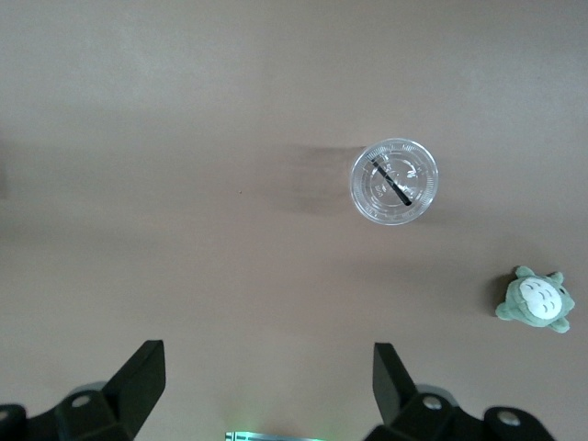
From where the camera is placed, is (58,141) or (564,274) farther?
(564,274)

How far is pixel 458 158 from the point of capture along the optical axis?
52.8 cm

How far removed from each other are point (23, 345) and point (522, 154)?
889 millimetres

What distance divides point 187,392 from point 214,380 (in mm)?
58

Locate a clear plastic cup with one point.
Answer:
(394, 180)

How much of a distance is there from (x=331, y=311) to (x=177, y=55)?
458 millimetres

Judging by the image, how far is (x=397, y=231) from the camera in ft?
1.840

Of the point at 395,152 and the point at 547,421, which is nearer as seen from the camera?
the point at 395,152

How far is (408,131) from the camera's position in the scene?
519 millimetres

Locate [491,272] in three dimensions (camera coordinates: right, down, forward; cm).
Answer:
(31.8, 8.2, 57.6)

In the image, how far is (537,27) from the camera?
1.571ft

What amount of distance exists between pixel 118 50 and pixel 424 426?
572 mm

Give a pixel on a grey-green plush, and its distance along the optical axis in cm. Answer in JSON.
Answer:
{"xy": [535, 299], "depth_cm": 52.9}

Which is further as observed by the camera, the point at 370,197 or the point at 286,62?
the point at 286,62

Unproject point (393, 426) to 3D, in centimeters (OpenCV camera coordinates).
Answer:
(2.6, 5.4, 9.2)

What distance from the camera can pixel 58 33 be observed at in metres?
0.489

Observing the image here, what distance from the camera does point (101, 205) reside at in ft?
1.822

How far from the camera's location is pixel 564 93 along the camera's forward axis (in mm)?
501

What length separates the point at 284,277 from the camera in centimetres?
58.5
